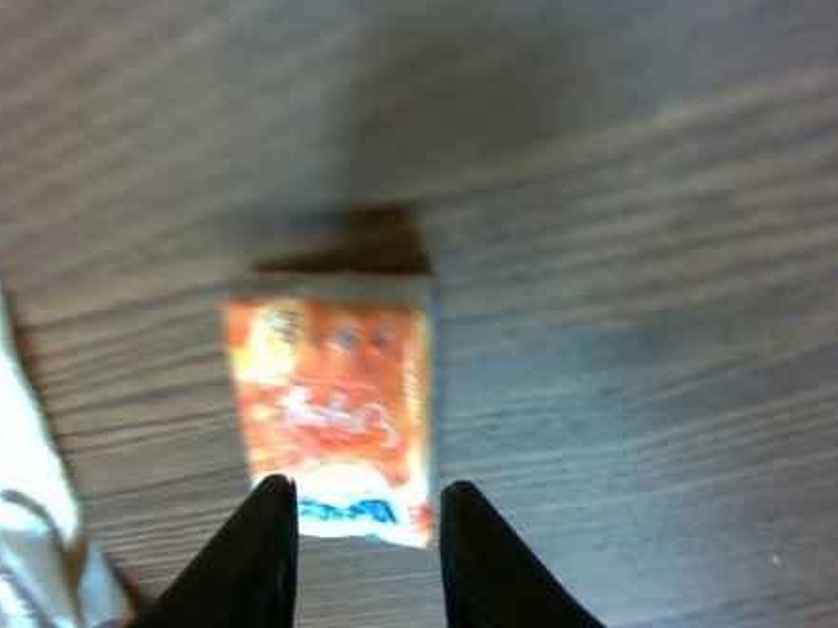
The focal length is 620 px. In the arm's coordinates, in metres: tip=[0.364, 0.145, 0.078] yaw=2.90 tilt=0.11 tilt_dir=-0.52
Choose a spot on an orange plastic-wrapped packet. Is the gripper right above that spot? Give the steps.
Orange plastic-wrapped packet: at (328, 335)
Going straight down, the gripper lands at: (399, 340)
Offset right in the image ≈ -0.018 m
Offset up in the image ≈ -0.001 m
Image right, in the arm's axes = (cos(yaw), sin(yaw)) = (cos(2.90), sin(2.90)) = (-0.971, 0.239)
Image up, in the arm's axes = (-sin(yaw), cos(yaw)) = (-0.239, -0.971)
Move = offset right · image right + offset up · image up = -0.018 · (-0.971, 0.239) + (-0.001) · (-0.239, -0.971) = (0.018, -0.003) m
New position = tip + move = (0.364, 0.145) + (0.018, -0.003) = (0.382, 0.142) m
Distance to move = √(0.018² + (-0.003)²) = 0.018 m
Lined up (within 0.02 m)? 0.018 < 0.02, so yes
